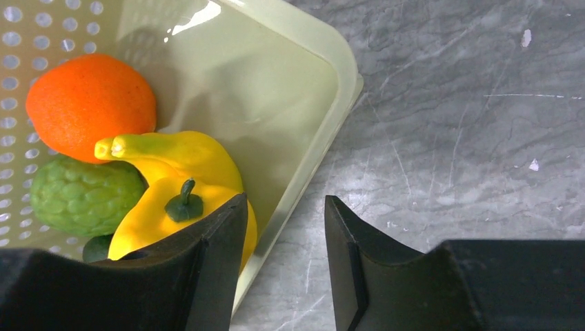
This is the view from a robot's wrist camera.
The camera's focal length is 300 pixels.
- What distance along the pointing axis separates the jaws from the food at 90,99?
- approximately 6.5 centimeters
- my fingertips and the basket at 246,65, less than 8 centimeters apart? (Y/N)
- N
- If I wanted my jaws lined up with the food at 90,99, how far would I slide sideways?
- 12.2 centimeters to the left
